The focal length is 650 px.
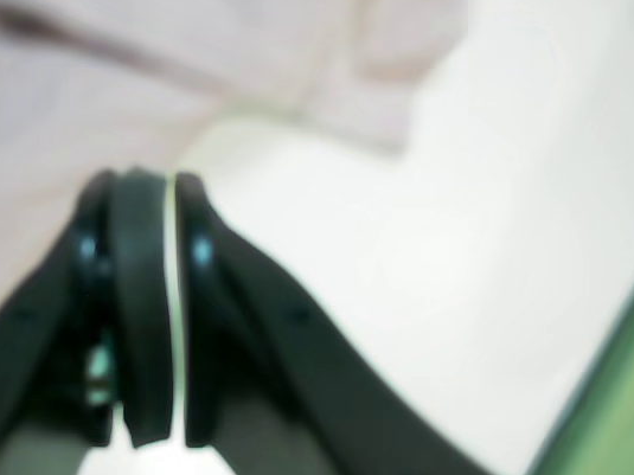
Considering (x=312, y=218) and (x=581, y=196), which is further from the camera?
(x=581, y=196)

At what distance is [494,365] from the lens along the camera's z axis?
30.8 cm

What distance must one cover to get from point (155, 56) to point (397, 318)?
0.457ft

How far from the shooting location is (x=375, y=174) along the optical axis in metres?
0.26

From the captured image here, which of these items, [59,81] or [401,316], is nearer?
[59,81]

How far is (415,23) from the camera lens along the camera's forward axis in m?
0.26

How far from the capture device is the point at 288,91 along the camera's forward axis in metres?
0.23

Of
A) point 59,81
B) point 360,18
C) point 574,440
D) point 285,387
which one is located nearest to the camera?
point 285,387

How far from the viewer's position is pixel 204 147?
0.692 ft

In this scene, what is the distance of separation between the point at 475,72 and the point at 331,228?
92mm

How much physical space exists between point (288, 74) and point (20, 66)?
0.09m

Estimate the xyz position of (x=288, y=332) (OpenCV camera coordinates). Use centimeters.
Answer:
(-0.4, 1.2, 8.2)

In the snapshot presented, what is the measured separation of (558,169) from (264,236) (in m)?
0.16

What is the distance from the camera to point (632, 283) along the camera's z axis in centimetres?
36.5

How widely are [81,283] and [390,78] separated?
0.19m

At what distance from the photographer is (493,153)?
0.968 ft

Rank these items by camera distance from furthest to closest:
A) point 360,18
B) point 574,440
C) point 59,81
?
point 574,440 → point 360,18 → point 59,81

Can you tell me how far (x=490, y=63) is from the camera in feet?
0.95

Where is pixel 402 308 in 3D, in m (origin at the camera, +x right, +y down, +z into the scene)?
(0.032, 0.029, 0.272)

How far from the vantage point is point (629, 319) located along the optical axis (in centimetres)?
36.6

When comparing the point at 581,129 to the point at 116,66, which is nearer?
the point at 116,66

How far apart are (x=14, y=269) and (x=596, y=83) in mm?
272

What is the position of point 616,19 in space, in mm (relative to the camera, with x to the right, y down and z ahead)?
(130, -98, 336)
